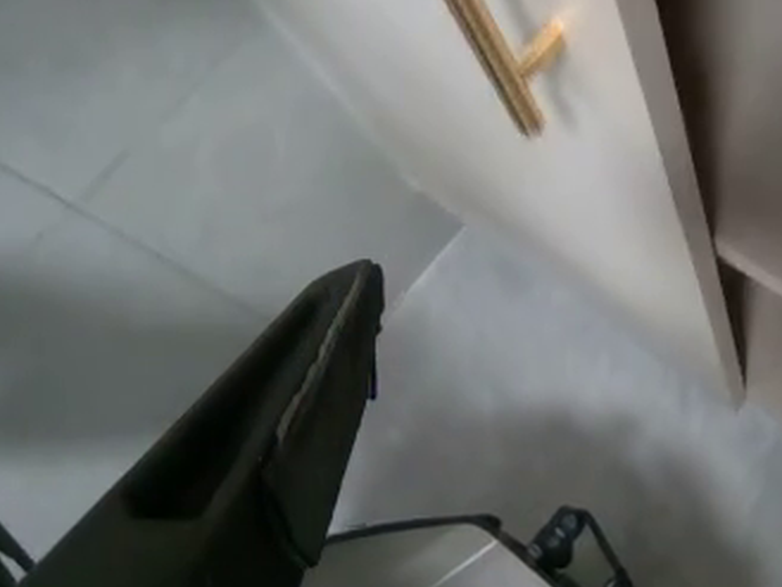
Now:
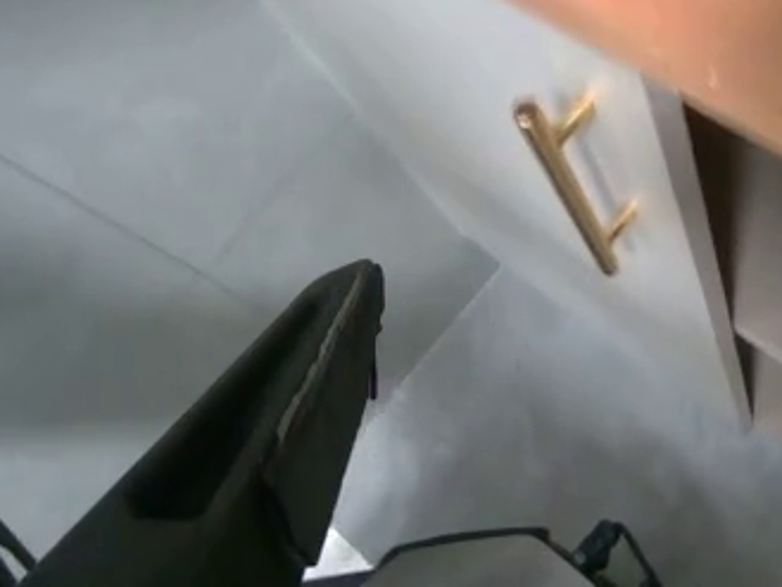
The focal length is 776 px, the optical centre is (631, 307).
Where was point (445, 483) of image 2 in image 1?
[396, 470]
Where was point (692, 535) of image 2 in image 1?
[676, 527]
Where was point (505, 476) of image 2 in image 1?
[463, 461]
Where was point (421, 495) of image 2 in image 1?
[369, 484]
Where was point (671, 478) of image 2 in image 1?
[652, 462]
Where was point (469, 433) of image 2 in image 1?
[424, 414]
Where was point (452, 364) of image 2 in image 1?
[407, 337]
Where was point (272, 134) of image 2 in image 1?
[159, 32]
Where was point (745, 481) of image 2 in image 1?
[737, 464]
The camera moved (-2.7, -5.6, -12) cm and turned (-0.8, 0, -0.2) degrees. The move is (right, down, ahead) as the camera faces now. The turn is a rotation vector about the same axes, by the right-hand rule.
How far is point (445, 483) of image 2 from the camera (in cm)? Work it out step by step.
Match in image 1: (396, 470)
Lens distortion: small
Without the rotation = (396, 470) rotated by (0.8, 0, 0.2) degrees = (396, 458)
Parallax in x = 396 - 445 = -49 px
Pixels from centre = 396 - 631 = -235 px
Depth = (focal length · move right - pixels from centre · move ahead) / parallax = (776 · (-2.7) - (-235) · (-12)) / (-49) = (-2095.2 - 2820) / (-49) = -4915.2 / (-49) = 100.3 cm
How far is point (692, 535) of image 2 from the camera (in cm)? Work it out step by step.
Match in image 1: (676, 527)
Lens distortion: small
Without the rotation = (676, 527) rotated by (0.8, 0, 0.2) degrees = (675, 515)
Parallax in y = 515 - 535 = -20 px
Pixels from centre = 515 - 307 = 208 px
Depth = (focal length · move down - pixels from centre · move ahead) / parallax = (776 · (-5.6) - 208 · (-12)) / (-20) = (-4345.6 - (-2496)) / (-20) = -1849.6 / (-20) = 92.5 cm
